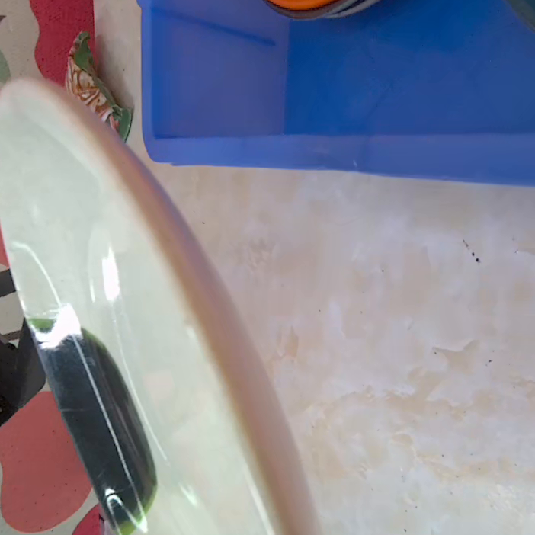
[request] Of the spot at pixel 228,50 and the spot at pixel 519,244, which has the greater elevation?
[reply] the spot at pixel 228,50
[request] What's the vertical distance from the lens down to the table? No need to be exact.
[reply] ~23 cm
